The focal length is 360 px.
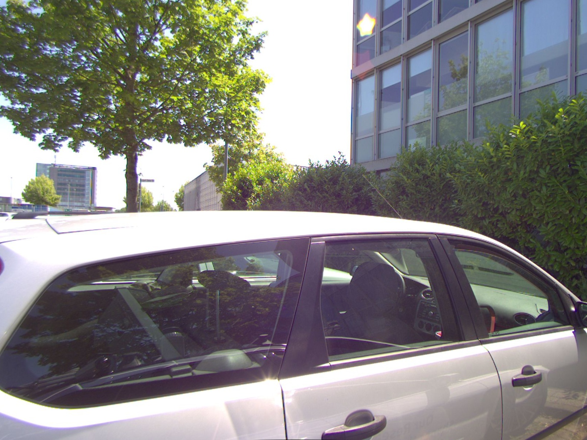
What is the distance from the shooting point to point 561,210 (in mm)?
4546

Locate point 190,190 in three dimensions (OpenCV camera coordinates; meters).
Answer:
(-18.58, -5.22, 65.91)

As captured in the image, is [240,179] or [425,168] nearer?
[425,168]

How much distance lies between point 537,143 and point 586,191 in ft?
2.86

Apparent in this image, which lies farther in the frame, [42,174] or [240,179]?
[42,174]

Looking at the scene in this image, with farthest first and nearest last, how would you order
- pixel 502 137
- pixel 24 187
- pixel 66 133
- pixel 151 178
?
pixel 24 187 > pixel 151 178 > pixel 66 133 > pixel 502 137

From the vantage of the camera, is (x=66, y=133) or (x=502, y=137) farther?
(x=66, y=133)

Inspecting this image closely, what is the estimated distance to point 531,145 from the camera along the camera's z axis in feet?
15.7

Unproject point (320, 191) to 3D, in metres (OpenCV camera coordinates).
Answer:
(0.69, -0.69, 9.01)

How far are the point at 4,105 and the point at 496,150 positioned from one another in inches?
425

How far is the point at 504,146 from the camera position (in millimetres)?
5199

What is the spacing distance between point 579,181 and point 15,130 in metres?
11.4

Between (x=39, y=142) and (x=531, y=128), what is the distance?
11.1 meters

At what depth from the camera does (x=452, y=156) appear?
7024 mm

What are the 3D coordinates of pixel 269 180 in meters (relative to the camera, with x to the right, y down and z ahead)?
(-0.86, -1.41, 13.28)

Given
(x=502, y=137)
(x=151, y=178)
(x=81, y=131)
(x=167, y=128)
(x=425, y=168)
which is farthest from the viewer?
(x=151, y=178)

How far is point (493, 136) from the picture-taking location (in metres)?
5.37

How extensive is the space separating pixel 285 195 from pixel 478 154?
5.50 m

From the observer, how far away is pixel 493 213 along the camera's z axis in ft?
17.7

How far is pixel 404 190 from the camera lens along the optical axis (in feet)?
25.0

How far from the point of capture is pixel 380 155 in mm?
12762

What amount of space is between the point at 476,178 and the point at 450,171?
1541mm

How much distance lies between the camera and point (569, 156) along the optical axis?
178 inches
